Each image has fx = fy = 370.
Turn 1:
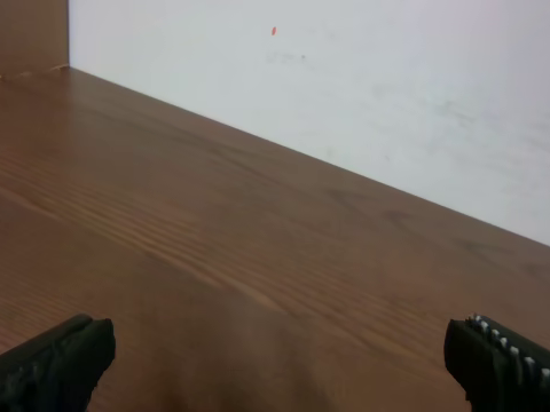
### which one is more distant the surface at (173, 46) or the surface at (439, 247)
The surface at (173, 46)

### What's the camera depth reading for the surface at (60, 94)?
56.8 cm

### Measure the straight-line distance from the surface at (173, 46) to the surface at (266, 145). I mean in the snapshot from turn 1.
21.9 cm

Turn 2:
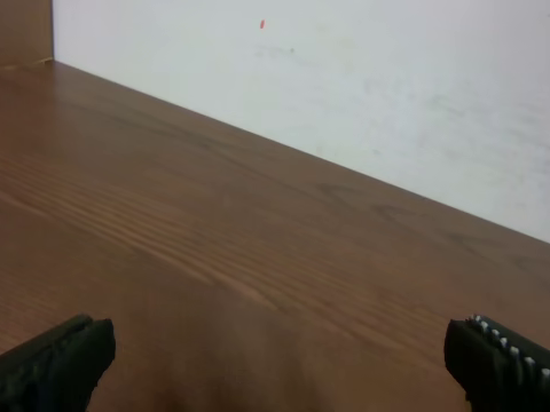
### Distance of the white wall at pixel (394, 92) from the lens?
54.6 cm

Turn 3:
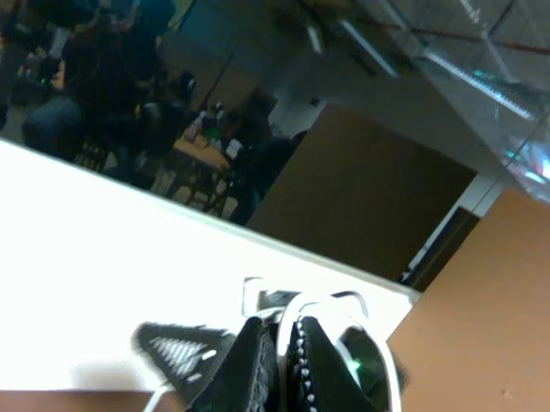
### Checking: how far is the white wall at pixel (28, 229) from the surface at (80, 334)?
21.5 cm

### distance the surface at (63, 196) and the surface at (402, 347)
93.6 cm

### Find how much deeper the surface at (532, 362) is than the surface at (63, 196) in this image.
31.3 cm

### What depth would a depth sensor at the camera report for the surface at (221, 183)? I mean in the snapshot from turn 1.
47.7 cm

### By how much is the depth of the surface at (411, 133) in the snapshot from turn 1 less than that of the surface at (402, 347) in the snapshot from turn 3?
47.5 cm

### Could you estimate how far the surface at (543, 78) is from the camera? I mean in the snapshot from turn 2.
49.2 cm

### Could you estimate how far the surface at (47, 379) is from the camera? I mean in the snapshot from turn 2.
7.3 cm

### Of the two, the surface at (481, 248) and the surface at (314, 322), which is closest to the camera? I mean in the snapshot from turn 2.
The surface at (314, 322)

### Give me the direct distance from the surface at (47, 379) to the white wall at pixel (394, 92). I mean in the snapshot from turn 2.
56.0 cm

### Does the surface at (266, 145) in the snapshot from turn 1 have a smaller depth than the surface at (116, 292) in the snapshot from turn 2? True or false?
False

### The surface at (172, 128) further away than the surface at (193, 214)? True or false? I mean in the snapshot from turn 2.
True

